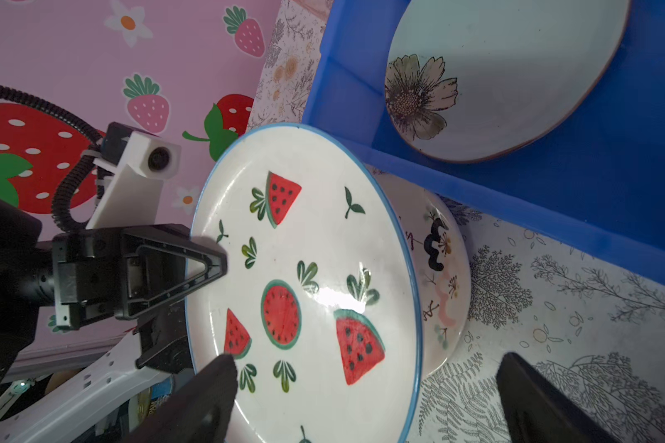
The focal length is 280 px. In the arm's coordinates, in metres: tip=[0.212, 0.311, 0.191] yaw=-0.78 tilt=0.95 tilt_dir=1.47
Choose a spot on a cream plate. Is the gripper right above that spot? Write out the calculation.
Cream plate: pixel (434, 240)
Going straight down, the gripper lands at: (417, 351)
Error right in the image: about -0.058 m (measured in the arm's xy plane; from this camera angle, the point appears right of the landing spot)
Error up in the image: about 0.063 m
Image right, in the arm's axes = (cos(yaw), sin(yaw)) = (cos(-0.78), sin(-0.78)) = (0.711, -0.703)
Image up, in the arm's axes = (-sin(yaw), cos(yaw)) = (0.703, 0.711)
Move = error right * image right + error up * image up = -0.058 * (0.711, -0.703) + 0.063 * (0.703, 0.711) = (0.003, 0.086) m
Goal = tip + move = (0.212, 0.311) + (0.003, 0.086) = (0.215, 0.397) m
Distance to move = sqrt(0.003^2 + 0.086^2) = 0.086 m
Lined up (within 0.02 m)? 0.086 >= 0.02, so no
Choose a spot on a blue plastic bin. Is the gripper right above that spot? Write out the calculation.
Blue plastic bin: pixel (644, 182)
Going straight down, the gripper lands at: (417, 351)
Error right in the image: about 0.092 m
Error up in the image: about 0.085 m
Image right, in the arm's axes = (cos(yaw), sin(yaw)) = (cos(-0.78), sin(-0.78)) = (0.711, -0.703)
Image up, in the arm's axes = (-sin(yaw), cos(yaw)) = (0.703, 0.711)
Move = error right * image right + error up * image up = 0.092 * (0.711, -0.703) + 0.085 * (0.703, 0.711) = (0.125, -0.004) m
Goal = tip + move = (0.212, 0.311) + (0.125, -0.004) = (0.337, 0.307) m
Distance to move = sqrt(0.125^2 + (-0.004)^2) = 0.125 m
Lined up (within 0.02 m)? 0.125 >= 0.02, so no
